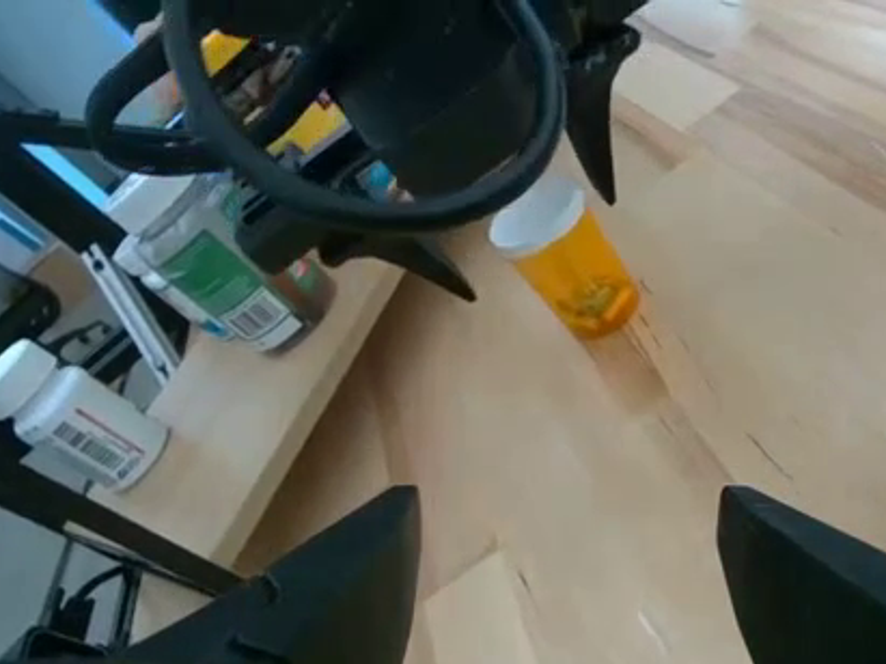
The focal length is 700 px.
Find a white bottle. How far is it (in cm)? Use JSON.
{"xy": [74, 419], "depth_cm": 38.7}
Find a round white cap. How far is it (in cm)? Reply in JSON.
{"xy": [16, 374], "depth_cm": 36.9}
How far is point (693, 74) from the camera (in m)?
0.433
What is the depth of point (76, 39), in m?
3.865
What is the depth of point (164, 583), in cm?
42.0
